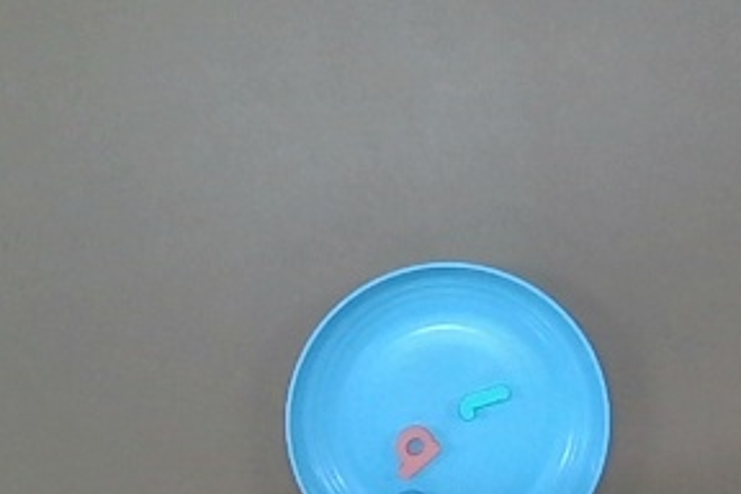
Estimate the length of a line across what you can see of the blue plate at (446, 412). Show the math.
Actual span ≈ 19.7 cm
Edge pixels: (286, 421), (608, 421)
Apparent span = 608 - 286 = 322 px
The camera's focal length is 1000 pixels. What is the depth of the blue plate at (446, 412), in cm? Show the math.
Distance from the camera = focal length × actual span / apparent span = 1000 × 19.7 / 322 = 61.2 cm
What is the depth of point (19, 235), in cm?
61.6
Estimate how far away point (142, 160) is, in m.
0.61
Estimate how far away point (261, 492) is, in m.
0.64
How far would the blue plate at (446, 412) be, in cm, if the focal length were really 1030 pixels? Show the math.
Distance from the camera = focal length × actual span / apparent span = 1030 × 19.7 / 322 = 63.0 cm
